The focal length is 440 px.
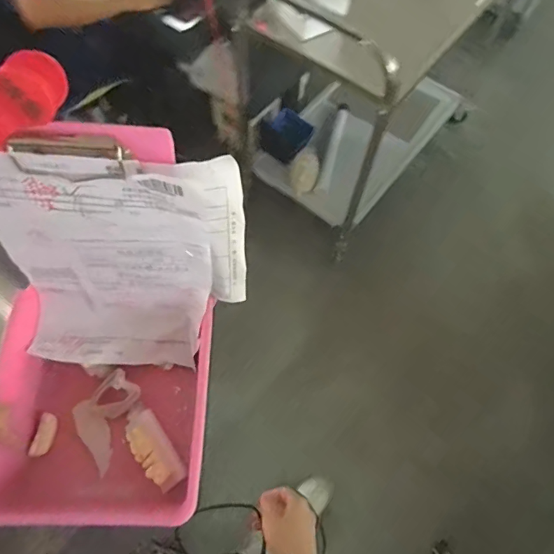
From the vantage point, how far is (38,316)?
14.36 inches

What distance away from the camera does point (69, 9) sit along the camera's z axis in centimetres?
123.7

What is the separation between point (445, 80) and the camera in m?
1.883

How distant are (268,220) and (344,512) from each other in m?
1.026

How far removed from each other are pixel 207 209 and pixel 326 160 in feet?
5.016

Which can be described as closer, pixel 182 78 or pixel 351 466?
pixel 351 466

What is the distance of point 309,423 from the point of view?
1495 millimetres

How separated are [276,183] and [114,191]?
4.867 ft

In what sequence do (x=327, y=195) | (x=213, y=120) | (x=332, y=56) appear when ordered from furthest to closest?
(x=213, y=120) > (x=327, y=195) > (x=332, y=56)

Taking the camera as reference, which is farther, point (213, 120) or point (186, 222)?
point (213, 120)

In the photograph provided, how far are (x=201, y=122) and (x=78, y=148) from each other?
1.775 metres

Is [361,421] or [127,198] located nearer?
[127,198]

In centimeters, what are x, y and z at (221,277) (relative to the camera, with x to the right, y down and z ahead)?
(-4.2, 0.0, 33.1)

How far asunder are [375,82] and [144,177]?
4.240 ft

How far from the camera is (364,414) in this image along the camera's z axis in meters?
1.540

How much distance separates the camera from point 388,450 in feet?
4.919

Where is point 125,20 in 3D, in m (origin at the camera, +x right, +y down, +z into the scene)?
(-0.482, -0.817, 1.394)

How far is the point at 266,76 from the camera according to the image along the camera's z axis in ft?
4.939

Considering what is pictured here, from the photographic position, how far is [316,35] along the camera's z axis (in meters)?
1.181

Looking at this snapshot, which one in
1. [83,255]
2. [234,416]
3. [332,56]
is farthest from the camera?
[234,416]

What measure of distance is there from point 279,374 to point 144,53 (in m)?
1.222

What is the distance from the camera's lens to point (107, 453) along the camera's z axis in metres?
0.369

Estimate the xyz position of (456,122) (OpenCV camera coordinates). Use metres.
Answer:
(0.843, -0.726, 2.056)
